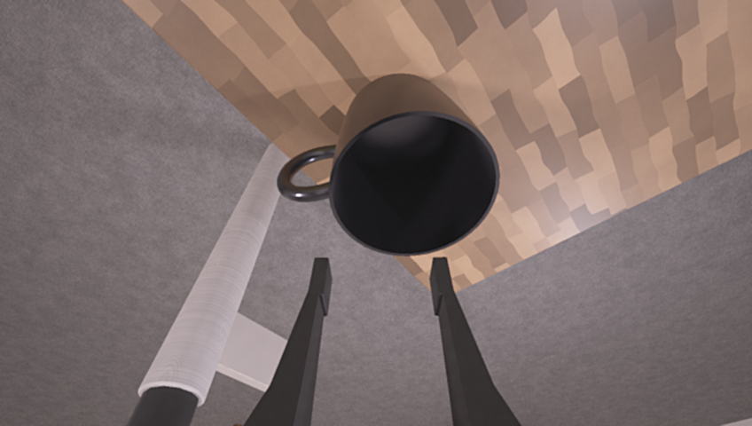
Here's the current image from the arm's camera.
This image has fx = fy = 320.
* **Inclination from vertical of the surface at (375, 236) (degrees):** 1
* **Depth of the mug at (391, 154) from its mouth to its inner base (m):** 0.089
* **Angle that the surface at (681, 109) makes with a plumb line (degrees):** 90
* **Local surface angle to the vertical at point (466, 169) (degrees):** 3
